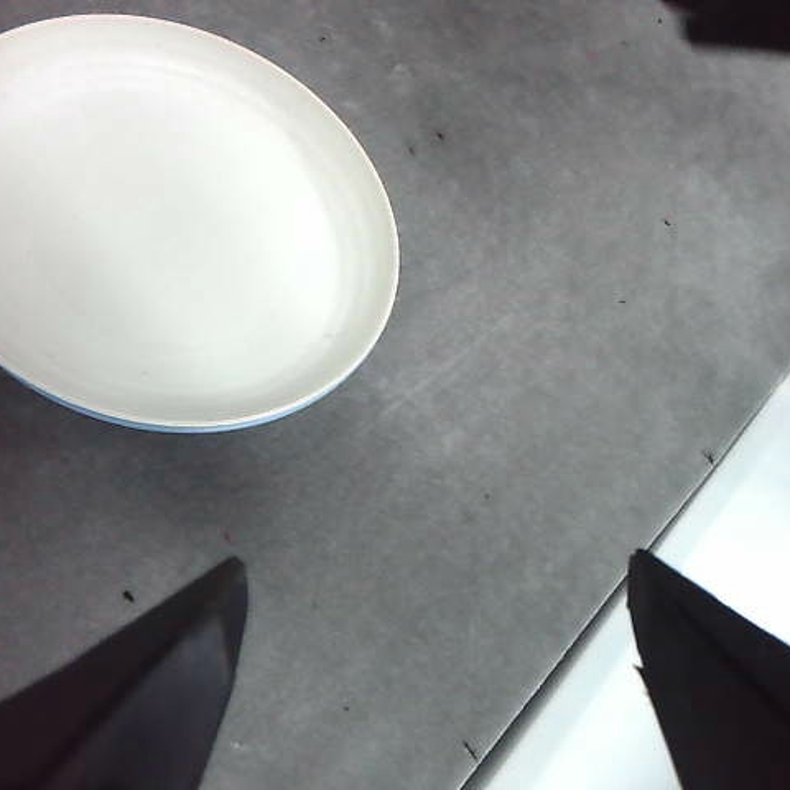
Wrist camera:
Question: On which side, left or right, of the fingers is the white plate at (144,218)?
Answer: Going by the photo, left.

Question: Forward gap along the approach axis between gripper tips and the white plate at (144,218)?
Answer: About 24.3 centimetres, forward only.

